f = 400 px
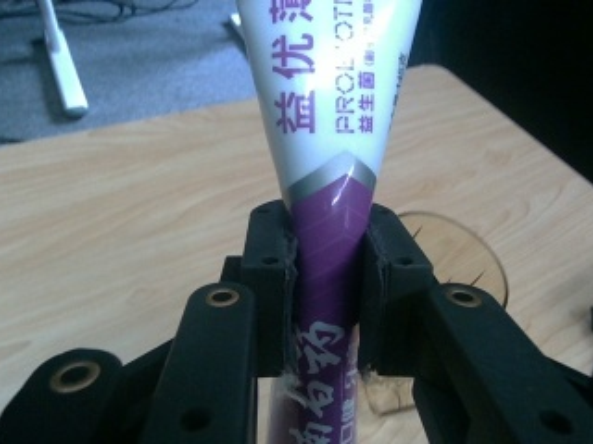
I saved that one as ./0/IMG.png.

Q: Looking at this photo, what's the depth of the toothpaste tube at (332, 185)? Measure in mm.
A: 85 millimeters or so.
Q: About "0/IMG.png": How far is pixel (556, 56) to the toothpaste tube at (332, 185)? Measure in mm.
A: Looks like 1356 millimeters.
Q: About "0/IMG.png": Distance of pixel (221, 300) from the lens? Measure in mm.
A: It's 74 millimeters away.
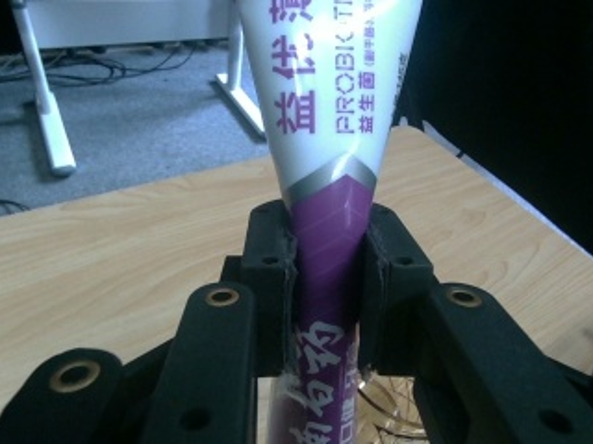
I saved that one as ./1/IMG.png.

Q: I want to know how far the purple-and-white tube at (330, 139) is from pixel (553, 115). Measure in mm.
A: roughly 1324 millimeters
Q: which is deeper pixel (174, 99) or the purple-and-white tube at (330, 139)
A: Pixel (174, 99) is farther.
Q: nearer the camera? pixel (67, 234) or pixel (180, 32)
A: Looks like pixel (67, 234).
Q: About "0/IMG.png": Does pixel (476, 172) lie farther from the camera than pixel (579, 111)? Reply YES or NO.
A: NO.
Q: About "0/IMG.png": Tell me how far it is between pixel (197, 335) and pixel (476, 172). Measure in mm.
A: roughly 446 millimeters
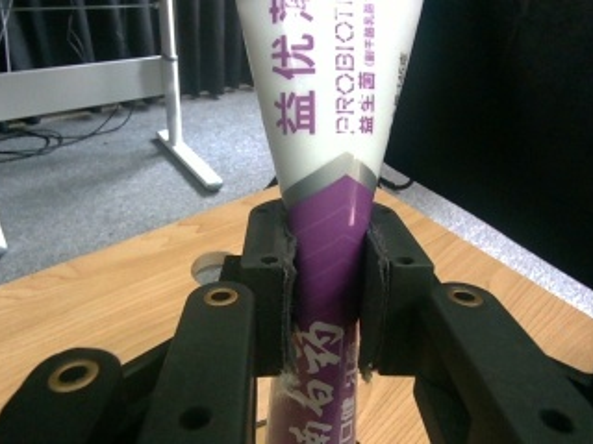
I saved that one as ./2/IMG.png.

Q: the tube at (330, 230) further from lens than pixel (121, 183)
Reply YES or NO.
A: NO.
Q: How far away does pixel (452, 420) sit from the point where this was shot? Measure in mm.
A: 66 millimeters, roughly.
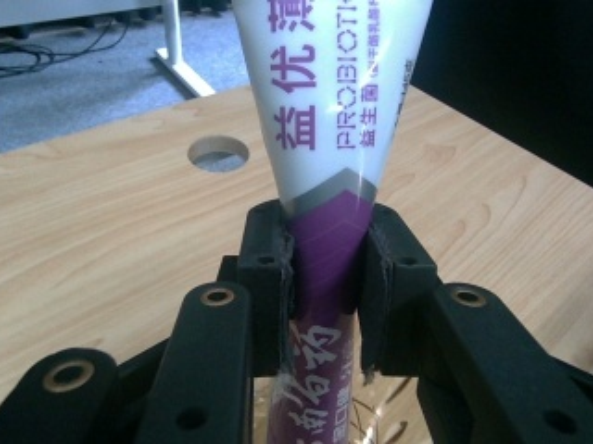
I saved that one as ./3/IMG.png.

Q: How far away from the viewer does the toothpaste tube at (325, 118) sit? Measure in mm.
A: 80 millimeters or so.
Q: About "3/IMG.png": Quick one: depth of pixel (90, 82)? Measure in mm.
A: The camera is 1467 millimeters from pixel (90, 82).
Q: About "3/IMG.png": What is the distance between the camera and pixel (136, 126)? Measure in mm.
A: It's 342 millimeters away.
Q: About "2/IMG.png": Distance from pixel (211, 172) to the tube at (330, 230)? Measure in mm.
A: It's about 1486 millimeters.
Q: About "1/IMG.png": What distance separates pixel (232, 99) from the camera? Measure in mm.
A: I'd estimate 1674 millimeters.
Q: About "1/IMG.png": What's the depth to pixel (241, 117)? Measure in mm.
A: That's 1647 millimeters.
